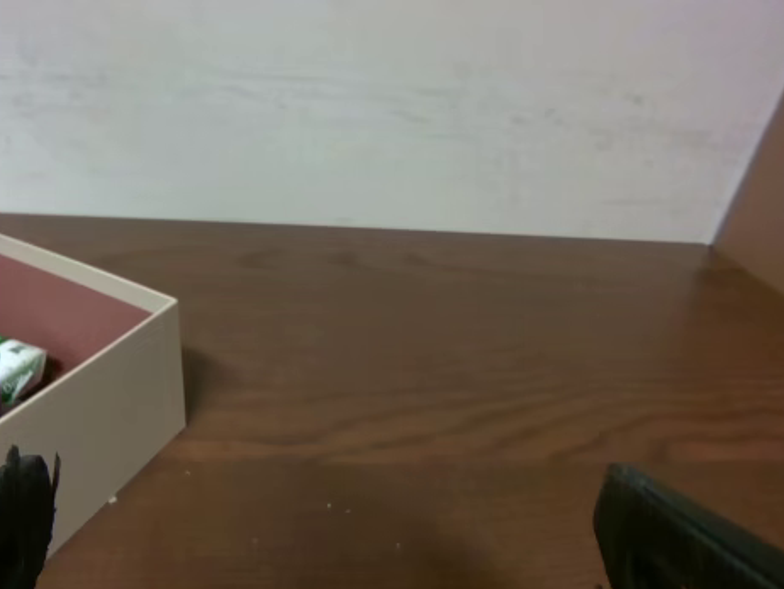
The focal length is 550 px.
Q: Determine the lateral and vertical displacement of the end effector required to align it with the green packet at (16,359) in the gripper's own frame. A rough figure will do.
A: 8in to the left, 4in down.
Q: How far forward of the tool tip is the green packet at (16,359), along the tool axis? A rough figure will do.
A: Around 9in.
